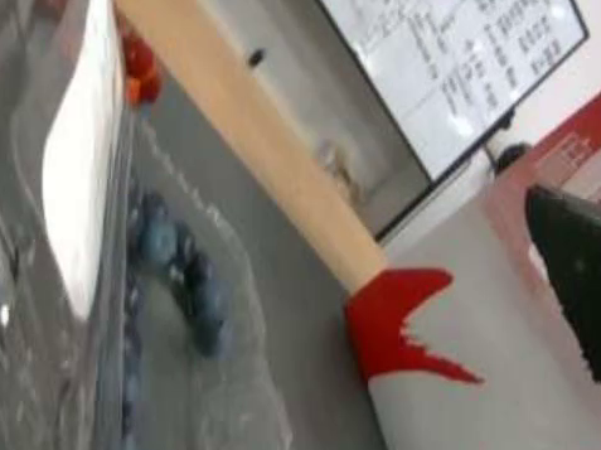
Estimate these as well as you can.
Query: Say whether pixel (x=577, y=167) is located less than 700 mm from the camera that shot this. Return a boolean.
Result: True
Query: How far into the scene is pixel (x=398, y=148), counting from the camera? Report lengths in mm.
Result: About 3417 mm
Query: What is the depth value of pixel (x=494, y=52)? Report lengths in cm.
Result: About 296.7 cm
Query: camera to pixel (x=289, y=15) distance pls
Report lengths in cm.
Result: About 299.8 cm
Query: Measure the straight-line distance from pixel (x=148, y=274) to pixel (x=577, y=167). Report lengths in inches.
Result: About 13.5 in
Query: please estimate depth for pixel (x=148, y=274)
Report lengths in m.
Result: About 0.290 m
